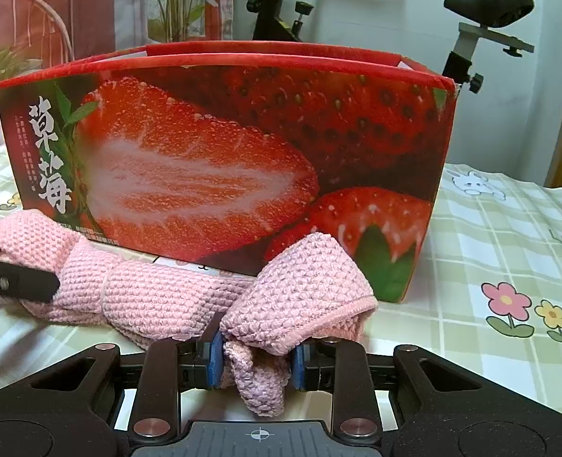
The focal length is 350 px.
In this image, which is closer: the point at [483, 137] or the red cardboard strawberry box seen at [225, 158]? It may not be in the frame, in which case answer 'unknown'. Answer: The red cardboard strawberry box seen at [225, 158]
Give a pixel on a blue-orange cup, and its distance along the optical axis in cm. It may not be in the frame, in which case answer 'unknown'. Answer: unknown
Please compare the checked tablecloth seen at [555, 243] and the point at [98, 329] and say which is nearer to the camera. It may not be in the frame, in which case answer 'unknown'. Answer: The point at [98, 329]
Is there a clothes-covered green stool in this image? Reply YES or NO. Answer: NO
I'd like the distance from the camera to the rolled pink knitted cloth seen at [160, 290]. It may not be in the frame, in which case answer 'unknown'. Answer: 14.6 centimeters
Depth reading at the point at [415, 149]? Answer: 14.9 centimeters
